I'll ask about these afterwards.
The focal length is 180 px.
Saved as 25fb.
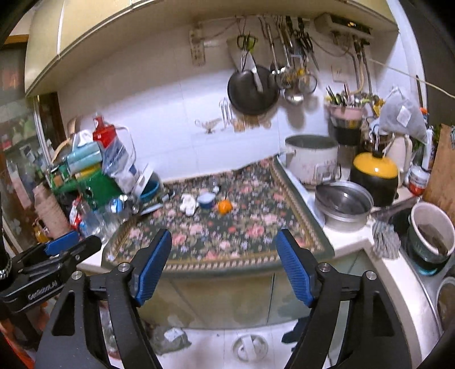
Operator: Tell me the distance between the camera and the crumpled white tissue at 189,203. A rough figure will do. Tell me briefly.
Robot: Around 65cm.
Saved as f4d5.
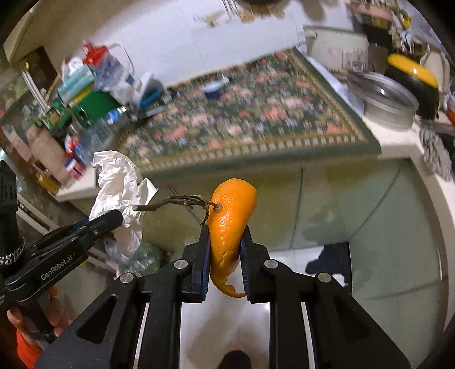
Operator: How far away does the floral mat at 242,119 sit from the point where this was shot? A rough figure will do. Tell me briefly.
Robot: 37cm from the camera.
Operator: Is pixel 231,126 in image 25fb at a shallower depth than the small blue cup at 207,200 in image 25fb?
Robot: no
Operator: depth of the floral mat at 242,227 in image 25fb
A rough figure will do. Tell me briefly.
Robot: Depth: 53cm.
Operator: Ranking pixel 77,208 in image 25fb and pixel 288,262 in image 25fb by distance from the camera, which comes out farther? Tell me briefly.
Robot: Pixel 77,208 in image 25fb, it's more distant.
